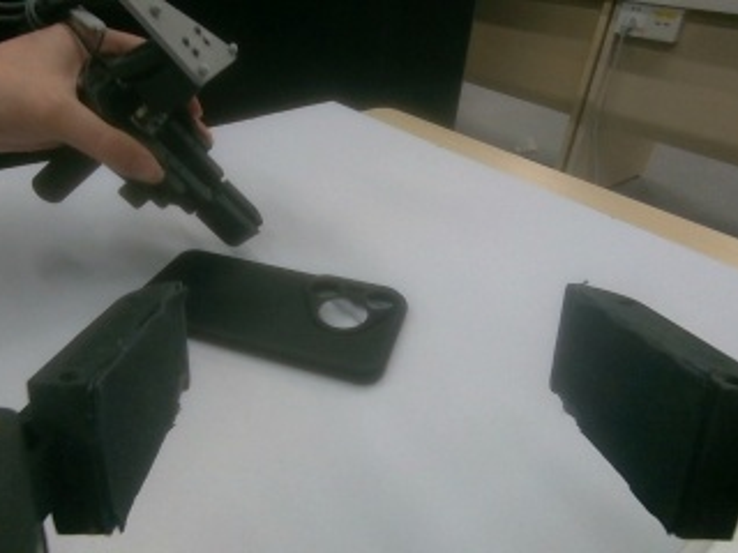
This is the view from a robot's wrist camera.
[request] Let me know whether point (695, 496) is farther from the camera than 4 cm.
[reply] Yes
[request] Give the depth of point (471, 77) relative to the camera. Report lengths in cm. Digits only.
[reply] 196.3
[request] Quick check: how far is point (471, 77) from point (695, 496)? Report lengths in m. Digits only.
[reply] 2.076
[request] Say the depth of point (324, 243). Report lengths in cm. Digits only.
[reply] 38.4
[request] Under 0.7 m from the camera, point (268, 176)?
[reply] Yes
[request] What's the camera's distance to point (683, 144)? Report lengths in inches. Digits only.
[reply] 60.2
